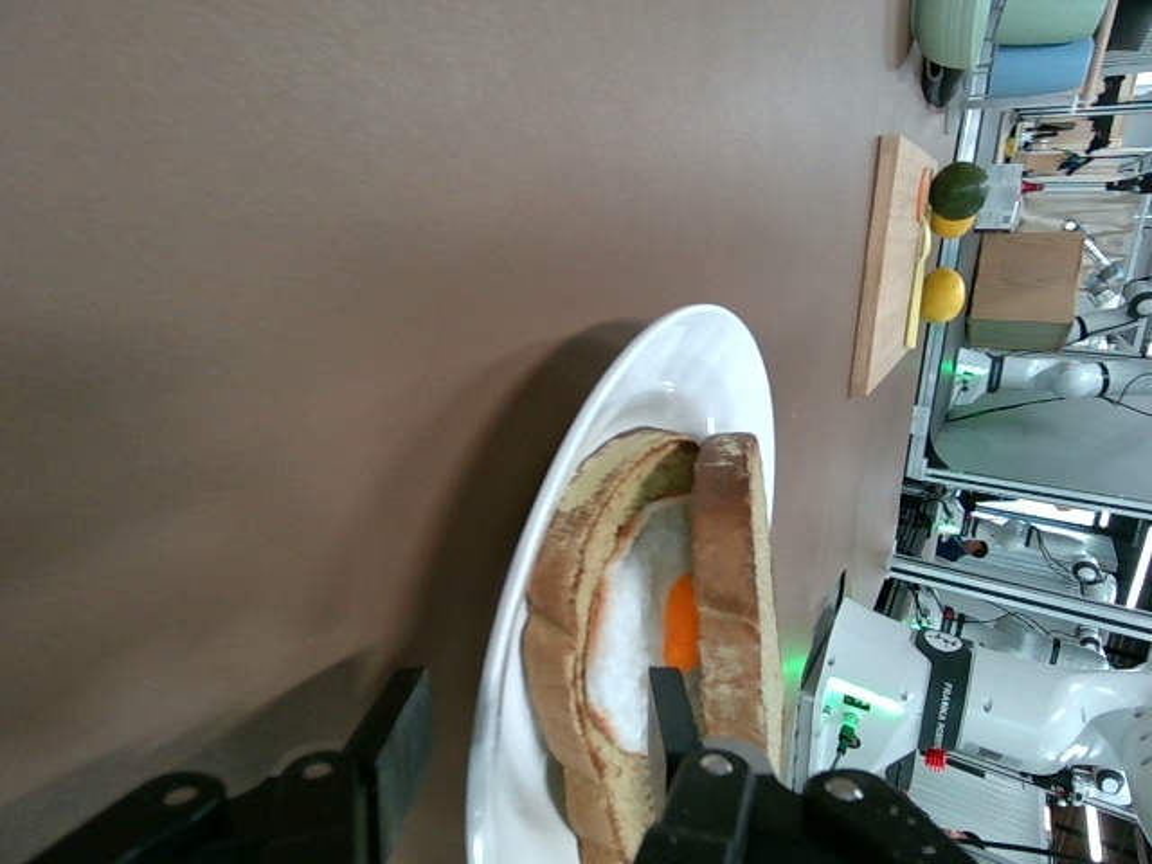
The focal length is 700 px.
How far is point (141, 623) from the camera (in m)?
0.117
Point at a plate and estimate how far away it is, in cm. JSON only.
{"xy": [690, 377], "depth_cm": 25.2}
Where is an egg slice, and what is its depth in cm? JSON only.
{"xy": [645, 625], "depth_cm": 22.6}
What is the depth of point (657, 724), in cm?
13.3
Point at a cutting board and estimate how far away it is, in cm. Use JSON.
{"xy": [902, 162], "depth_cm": 63.3}
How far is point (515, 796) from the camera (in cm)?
21.2
